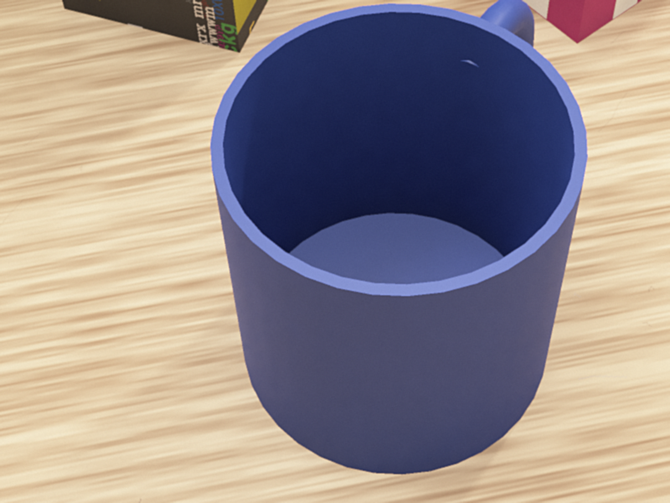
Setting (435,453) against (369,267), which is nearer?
(435,453)

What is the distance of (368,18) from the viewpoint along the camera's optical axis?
0.33 meters

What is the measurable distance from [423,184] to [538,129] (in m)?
0.06

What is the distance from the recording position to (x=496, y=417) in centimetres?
34.8

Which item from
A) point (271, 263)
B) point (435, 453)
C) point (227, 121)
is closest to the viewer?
point (271, 263)

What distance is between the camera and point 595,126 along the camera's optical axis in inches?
16.76

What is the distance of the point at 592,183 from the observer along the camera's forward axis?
16.24 inches

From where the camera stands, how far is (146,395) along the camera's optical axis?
374mm

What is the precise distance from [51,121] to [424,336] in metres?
0.19

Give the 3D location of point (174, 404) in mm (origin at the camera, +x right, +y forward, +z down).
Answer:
(-46, 372, 44)

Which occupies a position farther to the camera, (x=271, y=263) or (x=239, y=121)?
(x=239, y=121)

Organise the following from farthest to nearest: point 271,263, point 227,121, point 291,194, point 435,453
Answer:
point 291,194 > point 435,453 > point 227,121 > point 271,263

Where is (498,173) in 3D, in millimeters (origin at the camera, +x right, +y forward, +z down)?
(46, 366, -22)

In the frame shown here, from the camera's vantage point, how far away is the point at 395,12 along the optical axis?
0.33 m

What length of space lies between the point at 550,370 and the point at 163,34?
0.600 feet

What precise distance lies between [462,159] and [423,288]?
0.319ft

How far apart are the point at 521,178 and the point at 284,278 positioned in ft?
0.31

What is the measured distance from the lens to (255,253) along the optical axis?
0.29 meters

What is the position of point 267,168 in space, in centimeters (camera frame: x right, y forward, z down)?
(-1.8, 35.5, -2.3)

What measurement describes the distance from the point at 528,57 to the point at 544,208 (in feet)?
0.15

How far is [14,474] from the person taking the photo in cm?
36.1

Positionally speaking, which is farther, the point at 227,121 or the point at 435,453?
the point at 435,453

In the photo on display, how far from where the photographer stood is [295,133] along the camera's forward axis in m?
0.36
